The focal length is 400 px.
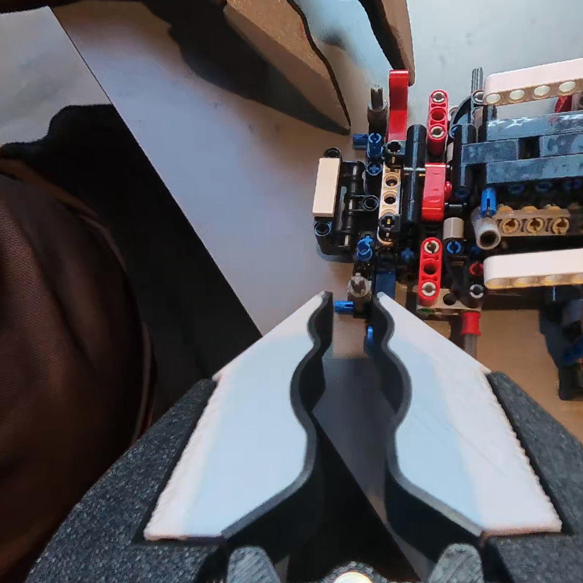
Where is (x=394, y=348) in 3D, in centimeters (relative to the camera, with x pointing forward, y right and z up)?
(10.1, 2.8, -1.6)

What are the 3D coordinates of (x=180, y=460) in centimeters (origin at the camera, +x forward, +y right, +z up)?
(7.5, -1.9, -3.2)

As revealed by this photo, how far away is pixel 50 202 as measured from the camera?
11.71 inches

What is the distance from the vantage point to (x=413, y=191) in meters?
0.148

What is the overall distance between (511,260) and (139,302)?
23.5 centimetres

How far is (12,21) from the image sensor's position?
149.5 cm

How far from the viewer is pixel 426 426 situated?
0.076 m

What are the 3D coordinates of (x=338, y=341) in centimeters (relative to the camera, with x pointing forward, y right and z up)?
(16.3, 2.1, -2.2)

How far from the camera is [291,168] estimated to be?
20.1cm

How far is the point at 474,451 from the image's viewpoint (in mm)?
69

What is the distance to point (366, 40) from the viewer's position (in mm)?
218

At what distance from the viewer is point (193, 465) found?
0.074 m

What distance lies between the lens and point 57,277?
0.248 meters
